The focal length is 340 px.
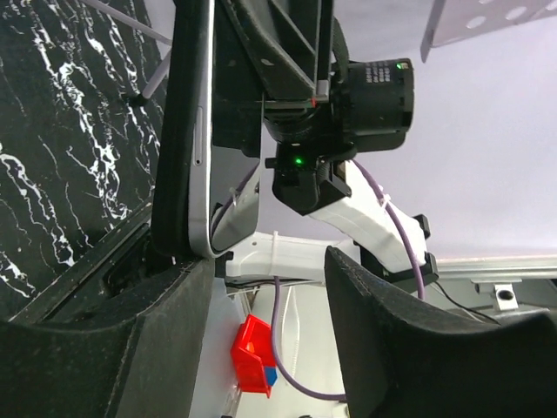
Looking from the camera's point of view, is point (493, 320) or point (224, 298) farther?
point (224, 298)

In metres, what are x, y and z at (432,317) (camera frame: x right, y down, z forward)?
(0.034, 0.023, 0.073)

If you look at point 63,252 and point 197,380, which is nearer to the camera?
point 63,252

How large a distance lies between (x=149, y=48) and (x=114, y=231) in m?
0.34

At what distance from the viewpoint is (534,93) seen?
1.870 feet

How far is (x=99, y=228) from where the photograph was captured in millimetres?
453

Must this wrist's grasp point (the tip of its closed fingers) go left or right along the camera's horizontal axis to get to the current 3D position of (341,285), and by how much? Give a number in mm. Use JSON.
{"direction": "right", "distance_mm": 25}

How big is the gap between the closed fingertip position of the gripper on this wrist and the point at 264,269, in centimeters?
35.4

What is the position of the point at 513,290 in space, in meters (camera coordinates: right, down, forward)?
(0.565, 0.184, 0.789)

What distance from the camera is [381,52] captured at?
1.918 feet

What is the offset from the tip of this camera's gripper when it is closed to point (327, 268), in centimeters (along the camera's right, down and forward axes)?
(2.5, 0.6, -0.7)

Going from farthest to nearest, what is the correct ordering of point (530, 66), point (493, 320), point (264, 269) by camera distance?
point (493, 320) > point (530, 66) > point (264, 269)

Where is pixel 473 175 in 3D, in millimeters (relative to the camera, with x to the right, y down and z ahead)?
(399, -72, 670)

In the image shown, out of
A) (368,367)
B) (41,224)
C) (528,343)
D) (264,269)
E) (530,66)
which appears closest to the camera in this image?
(528,343)

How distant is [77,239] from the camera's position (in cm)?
41.5

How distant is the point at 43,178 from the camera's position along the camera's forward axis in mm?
376

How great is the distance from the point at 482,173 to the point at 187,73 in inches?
27.95

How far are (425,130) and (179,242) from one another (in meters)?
0.64

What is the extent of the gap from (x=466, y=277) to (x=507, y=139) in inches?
12.25

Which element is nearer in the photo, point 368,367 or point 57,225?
point 368,367

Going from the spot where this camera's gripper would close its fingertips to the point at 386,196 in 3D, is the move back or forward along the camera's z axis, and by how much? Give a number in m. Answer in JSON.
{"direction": "forward", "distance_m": 0.249}

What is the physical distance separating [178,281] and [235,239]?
0.06m

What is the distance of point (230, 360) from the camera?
0.85 meters

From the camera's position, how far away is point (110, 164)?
48.4cm

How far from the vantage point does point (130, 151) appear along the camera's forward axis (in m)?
0.53

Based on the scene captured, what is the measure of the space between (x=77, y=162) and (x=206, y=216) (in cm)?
38.8

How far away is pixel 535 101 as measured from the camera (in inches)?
22.70
